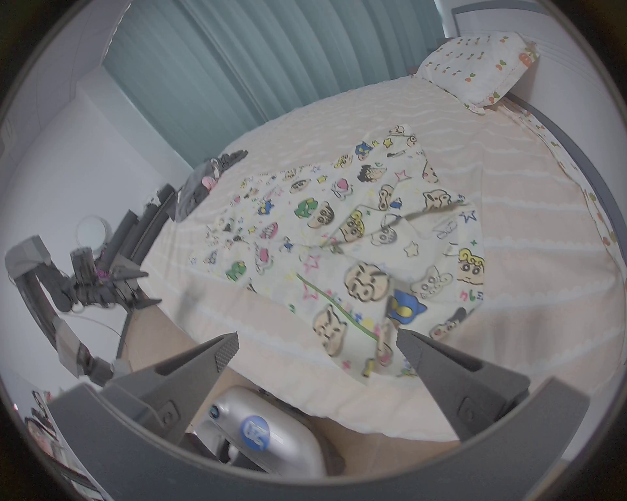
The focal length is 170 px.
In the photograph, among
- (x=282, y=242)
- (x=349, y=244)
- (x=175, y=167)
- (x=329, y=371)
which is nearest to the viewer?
(x=329, y=371)

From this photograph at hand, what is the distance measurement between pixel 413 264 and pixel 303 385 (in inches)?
7.87

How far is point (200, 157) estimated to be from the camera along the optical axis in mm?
1905

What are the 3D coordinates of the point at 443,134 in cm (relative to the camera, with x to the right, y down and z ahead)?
(29.8, -26.7, 27.9)

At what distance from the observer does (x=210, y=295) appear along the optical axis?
33.0cm

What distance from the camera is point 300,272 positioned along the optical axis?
23.6cm

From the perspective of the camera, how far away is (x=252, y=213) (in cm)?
41.1

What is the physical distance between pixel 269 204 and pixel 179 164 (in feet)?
8.932

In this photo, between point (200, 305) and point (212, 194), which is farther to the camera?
point (212, 194)

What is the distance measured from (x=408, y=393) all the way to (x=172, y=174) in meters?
3.078

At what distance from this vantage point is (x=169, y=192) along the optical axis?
6.201 feet

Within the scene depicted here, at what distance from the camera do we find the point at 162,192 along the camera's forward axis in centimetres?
181.4

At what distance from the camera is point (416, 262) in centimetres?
18.2

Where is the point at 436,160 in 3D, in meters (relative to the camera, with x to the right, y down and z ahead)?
(0.234, -0.171, 0.253)

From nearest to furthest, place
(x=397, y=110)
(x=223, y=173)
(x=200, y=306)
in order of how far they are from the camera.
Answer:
(x=200, y=306) < (x=397, y=110) < (x=223, y=173)

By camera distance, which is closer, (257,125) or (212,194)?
(212,194)

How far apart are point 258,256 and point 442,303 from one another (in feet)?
0.930

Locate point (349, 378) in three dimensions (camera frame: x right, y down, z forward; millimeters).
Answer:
(41, 143, 160)

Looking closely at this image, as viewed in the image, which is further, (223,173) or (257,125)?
(257,125)

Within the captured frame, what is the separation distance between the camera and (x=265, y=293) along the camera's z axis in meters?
0.258

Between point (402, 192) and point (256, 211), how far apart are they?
0.328 metres

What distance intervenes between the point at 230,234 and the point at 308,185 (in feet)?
0.695

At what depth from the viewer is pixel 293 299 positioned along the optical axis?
0.223 meters
